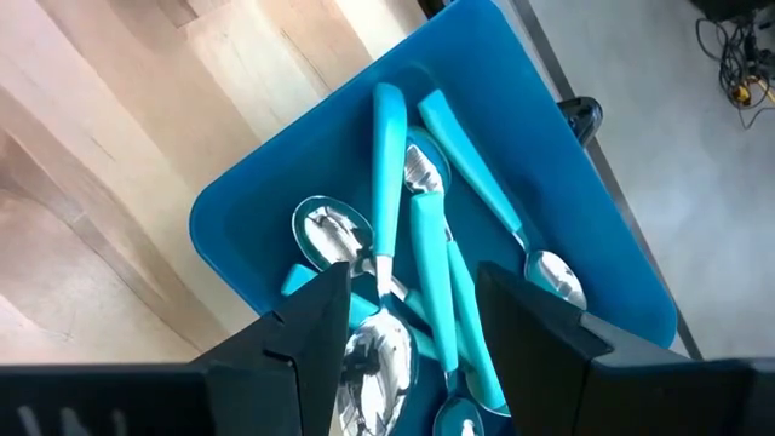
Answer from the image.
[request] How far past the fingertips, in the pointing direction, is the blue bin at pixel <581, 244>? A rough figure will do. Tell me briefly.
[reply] Close to 159 mm.
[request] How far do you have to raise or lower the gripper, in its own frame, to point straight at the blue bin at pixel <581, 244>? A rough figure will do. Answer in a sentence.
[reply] Shift 61 mm down.
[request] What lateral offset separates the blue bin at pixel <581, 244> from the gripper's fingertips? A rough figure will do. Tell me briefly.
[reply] From here, 128 mm right.
